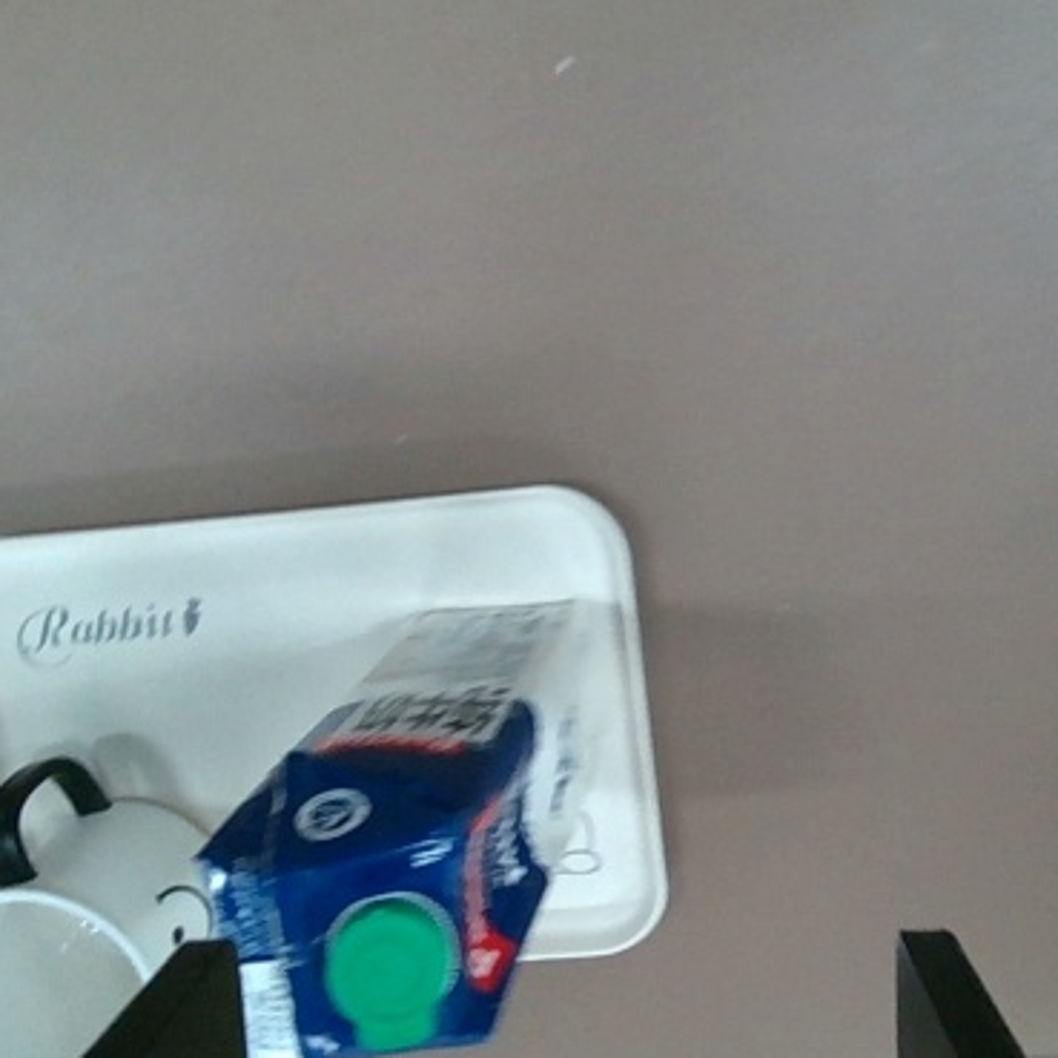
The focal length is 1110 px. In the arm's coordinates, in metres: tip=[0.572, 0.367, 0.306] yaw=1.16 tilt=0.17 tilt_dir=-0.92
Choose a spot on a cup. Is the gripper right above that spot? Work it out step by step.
Cup: at (47, 956)
Going straight down, the gripper lands at: (670, 495)
Gap right in the picture ≈ -0.272 m
Gap up in the picture ≈ -0.198 m
Picture right, in the arm's axes = (cos(yaw), sin(yaw)) = (cos(1.16), sin(1.16)) = (0.399, 0.917)
Picture up, in the arm's axes = (-sin(yaw), cos(yaw)) = (-0.917, 0.399)
Move = gap right × picture right + gap up × picture up = -0.272 × (0.399, 0.917) + (-0.198) × (-0.917, 0.399) = (0.073, -0.328) m
Goal = tip + move = (0.572, 0.367) + (0.073, -0.328) = (0.645, 0.039) m
Distance to move = √(0.073² + (-0.328)²) = 0.336 m
Lined up (within 0.02 m)? 0.336 ≥ 0.02, so no
